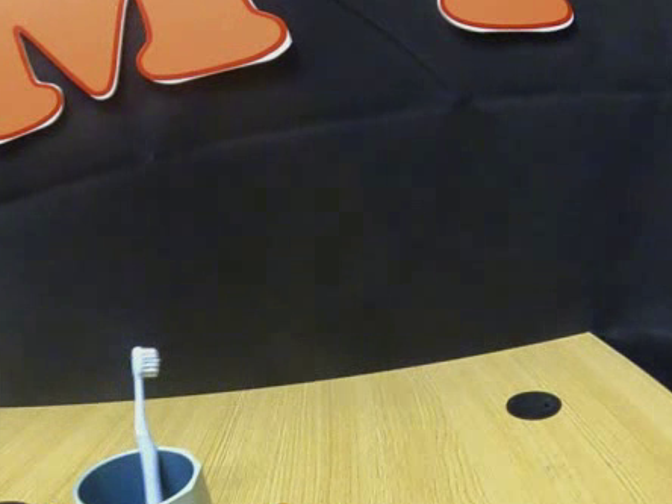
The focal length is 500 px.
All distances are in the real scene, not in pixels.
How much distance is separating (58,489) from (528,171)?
613mm

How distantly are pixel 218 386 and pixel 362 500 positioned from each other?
0.289 meters

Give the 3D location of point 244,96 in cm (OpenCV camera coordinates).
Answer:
(-8.1, -18.5, 49.6)

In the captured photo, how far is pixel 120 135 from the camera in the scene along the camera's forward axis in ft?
1.637

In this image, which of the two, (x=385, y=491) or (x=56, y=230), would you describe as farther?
(x=56, y=230)

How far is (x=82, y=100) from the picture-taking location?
1.599ft

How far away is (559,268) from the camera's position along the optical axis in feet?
1.820

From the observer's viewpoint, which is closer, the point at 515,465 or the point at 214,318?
the point at 515,465

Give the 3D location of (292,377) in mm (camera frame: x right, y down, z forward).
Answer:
(-47, 163, 567)

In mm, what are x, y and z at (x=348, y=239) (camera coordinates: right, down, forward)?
(14, -15, 535)

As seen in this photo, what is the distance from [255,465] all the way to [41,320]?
35.6cm

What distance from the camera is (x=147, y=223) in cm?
52.2

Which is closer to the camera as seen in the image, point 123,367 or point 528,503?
point 528,503

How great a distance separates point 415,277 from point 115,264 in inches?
13.28

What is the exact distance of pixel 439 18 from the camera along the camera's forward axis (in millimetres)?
487

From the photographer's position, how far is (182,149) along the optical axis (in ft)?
1.662

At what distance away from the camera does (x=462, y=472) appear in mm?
353

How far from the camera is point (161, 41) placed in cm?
47.5

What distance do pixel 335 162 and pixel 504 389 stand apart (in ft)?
1.009

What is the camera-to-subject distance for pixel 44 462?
41.6 centimetres

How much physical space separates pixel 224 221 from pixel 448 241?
243 mm
